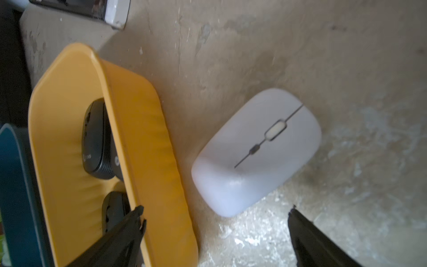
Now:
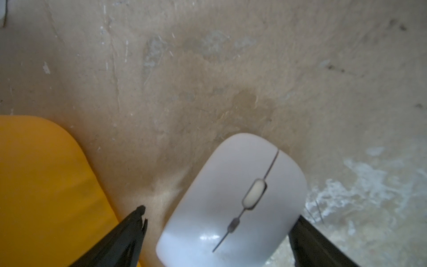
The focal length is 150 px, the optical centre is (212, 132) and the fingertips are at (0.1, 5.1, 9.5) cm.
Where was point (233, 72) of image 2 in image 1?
[257, 40]
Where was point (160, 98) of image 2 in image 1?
[206, 64]
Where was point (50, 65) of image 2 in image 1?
[143, 49]
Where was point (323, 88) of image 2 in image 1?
[328, 45]
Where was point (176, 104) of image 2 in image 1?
[216, 67]
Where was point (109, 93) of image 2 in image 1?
[174, 63]
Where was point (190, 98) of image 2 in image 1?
[226, 62]
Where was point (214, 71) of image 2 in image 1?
[244, 41]
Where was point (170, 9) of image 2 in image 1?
[218, 4]
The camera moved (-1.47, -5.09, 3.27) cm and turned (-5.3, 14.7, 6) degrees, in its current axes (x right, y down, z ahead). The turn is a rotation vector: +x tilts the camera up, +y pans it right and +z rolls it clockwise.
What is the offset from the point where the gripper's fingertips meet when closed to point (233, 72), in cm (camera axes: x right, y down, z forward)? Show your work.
In image 1: (257, 40)
Lens distortion: small, but non-square pixels can throw off triangulation
Depth by eye ≈ 8.8 cm
Right of the camera ≈ 1.2 cm
Down from the camera ≈ -3.3 cm
From the fingertips = (right, down, depth) - fingertips = (1.2, -3.3, 8.8) - (0.1, 5.1, 9.5) = (1.1, -8.4, -0.7) cm
Between the fingers? no
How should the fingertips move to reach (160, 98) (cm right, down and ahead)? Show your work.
In image 1: (206, 64)
Lens distortion: small
Corrected for the turn = (206, 64) rotated by (5.3, -14.7, -6) degrees = (156, 46)
Disparity in y = 46 - 98 = -52 px
Pixels from centre = 46 - 132 = -86 px
Depth = (focal length · move down - pixels from centre · move ahead) / disparity = (150 · (-5.09) - (-86) · 3.27) / (-52) = (-763.5 - (-281.22)) / (-52) = -482.28 / (-52) = 9.3 cm
Right of the camera = (x - centre x) · depth / focal length = (160 - 212) · 9.3 / 150 = -3.2 cm
Down from the camera = (y - centre y) · depth / focal length = (98 - 132) · 9.3 / 150 = -2.1 cm
From the fingertips = (right, down, depth) - fingertips = (-3.2, -2.1, 9.3) - (0.1, 5.1, 9.5) = (-3.3, -7.2, -0.2) cm
Between the fingers? no
